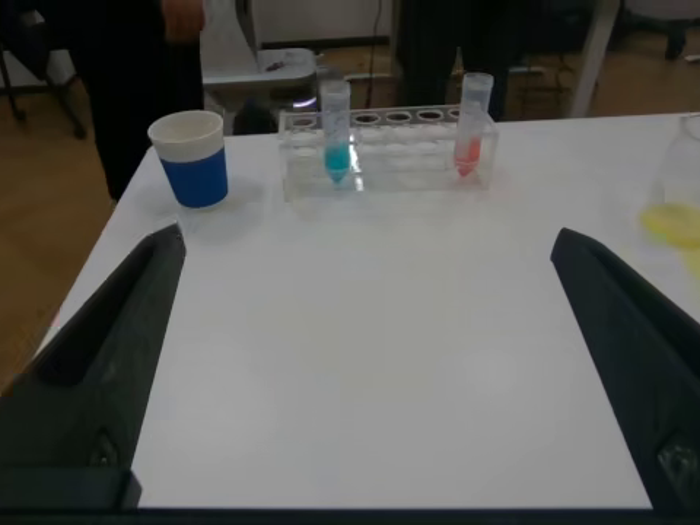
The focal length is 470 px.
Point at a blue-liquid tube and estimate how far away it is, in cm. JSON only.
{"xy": [334, 88], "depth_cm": 48.0}
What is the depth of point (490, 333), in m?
0.39
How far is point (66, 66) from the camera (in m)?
2.95
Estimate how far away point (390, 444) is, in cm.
31.7
